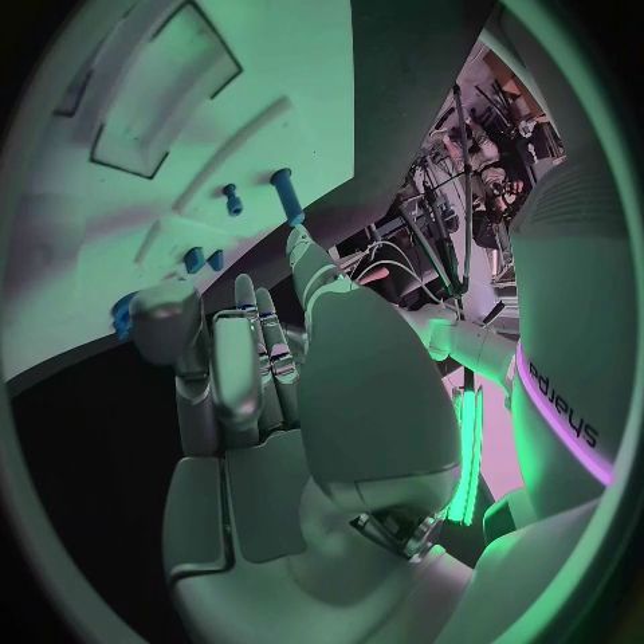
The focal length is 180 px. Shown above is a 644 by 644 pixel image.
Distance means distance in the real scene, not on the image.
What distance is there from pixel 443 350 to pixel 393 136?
405mm

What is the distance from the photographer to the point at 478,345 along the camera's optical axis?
0.323 metres

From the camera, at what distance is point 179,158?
3.09 inches

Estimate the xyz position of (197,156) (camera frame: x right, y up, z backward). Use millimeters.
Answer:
(-80, 89, -87)

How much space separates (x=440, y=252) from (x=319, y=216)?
0.582m

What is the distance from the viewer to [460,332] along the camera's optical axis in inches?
14.35

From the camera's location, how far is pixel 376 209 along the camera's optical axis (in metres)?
0.460

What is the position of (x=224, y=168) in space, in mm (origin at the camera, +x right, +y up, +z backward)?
(-69, 91, -106)

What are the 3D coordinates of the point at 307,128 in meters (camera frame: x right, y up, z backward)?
(-0.008, 0.128, -0.117)

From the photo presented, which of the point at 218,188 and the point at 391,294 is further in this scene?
the point at 391,294

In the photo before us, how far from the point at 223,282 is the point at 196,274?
0.116 m

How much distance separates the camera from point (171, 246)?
138mm

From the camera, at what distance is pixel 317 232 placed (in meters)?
0.401

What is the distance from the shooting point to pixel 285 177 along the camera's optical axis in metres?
0.145

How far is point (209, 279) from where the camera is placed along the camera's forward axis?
288mm

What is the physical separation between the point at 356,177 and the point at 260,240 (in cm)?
17.5

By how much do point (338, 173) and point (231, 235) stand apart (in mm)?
153

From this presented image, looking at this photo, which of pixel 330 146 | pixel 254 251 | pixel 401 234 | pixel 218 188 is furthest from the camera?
pixel 401 234

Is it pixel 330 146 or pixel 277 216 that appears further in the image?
pixel 277 216

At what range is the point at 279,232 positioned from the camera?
0.975ft

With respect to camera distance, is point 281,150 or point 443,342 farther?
point 443,342

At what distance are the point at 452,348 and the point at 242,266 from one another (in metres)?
0.513

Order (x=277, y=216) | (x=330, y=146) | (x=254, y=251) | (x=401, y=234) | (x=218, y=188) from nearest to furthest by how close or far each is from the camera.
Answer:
(x=218, y=188)
(x=330, y=146)
(x=277, y=216)
(x=254, y=251)
(x=401, y=234)
